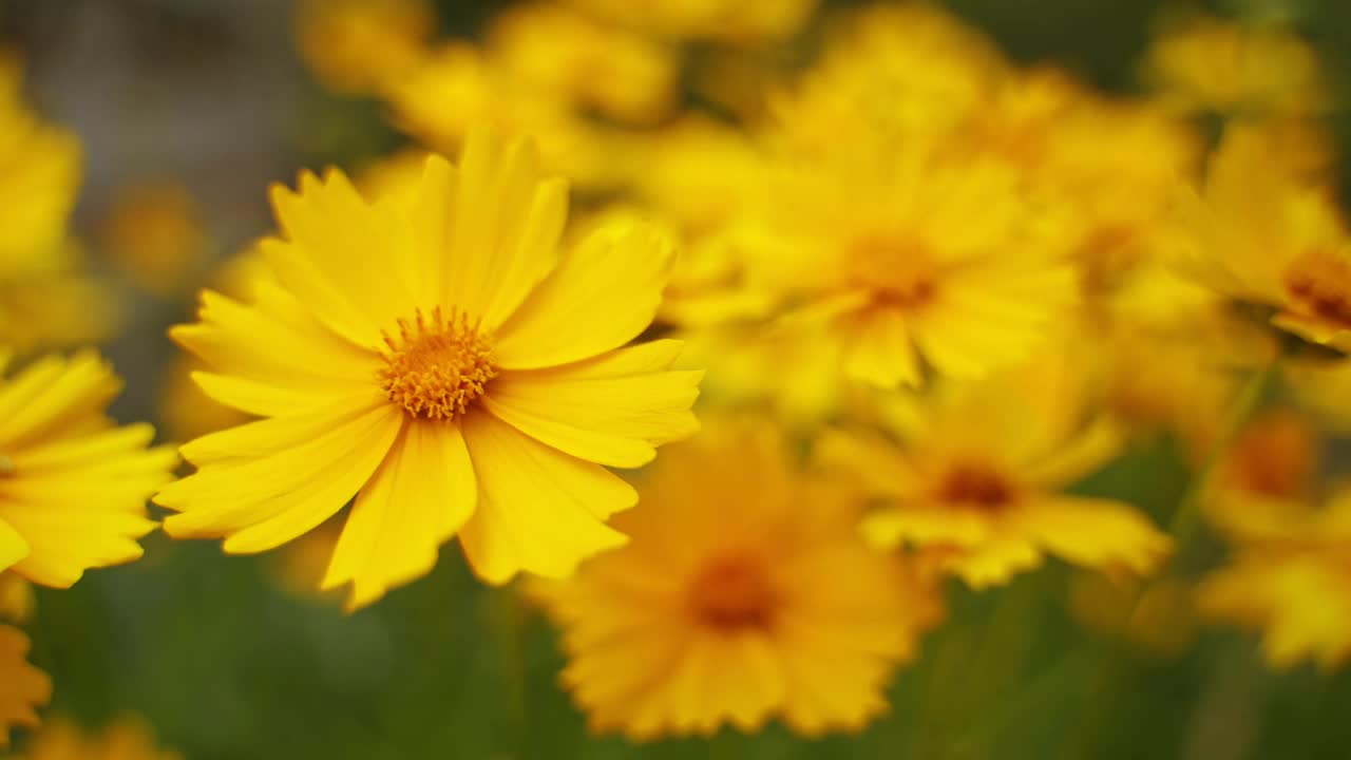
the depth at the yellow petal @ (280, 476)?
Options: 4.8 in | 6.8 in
6.8 in
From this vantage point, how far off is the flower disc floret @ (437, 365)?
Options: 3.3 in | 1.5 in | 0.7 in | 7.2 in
7.2 in
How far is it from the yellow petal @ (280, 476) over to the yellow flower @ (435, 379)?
0.7 in
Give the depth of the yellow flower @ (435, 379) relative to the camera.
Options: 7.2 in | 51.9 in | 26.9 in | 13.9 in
7.2 in
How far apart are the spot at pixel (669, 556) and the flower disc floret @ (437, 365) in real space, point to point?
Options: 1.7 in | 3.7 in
1.7 in
